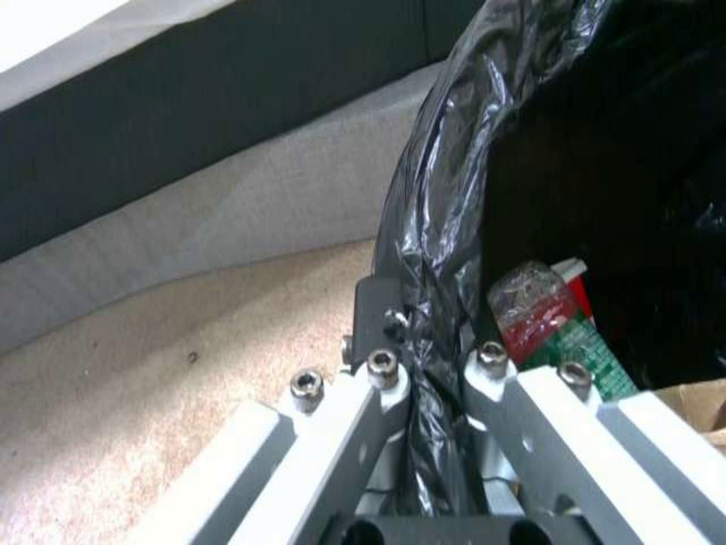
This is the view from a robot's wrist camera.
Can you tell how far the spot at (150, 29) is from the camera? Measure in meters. Approx. 0.352 meters.
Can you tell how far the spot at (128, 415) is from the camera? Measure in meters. Approx. 0.536 meters.
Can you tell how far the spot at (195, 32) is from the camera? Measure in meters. Approx. 0.372 meters.
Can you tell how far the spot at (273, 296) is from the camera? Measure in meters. Approx. 0.593 meters.
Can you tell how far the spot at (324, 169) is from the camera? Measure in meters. Approx. 0.526 meters.
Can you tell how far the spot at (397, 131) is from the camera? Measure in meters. Approx. 0.498 meters.
